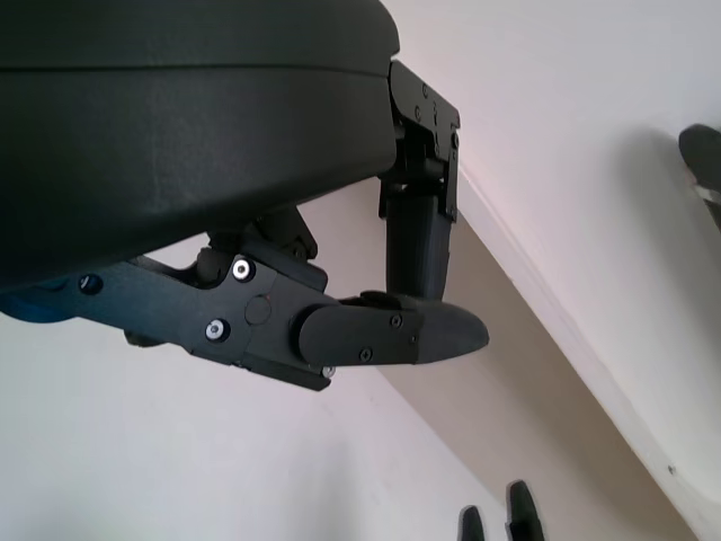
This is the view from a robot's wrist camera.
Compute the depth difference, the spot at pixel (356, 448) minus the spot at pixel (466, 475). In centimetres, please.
approx. -16.5 cm
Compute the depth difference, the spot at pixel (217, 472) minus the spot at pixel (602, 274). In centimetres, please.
approx. -33.9 cm
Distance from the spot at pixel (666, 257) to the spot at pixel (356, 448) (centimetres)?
approx. 58.2 cm
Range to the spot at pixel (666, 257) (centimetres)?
approx. 70.1 cm
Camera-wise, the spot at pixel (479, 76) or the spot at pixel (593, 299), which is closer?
the spot at pixel (479, 76)
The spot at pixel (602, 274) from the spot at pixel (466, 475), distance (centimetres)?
approx. 36.4 cm
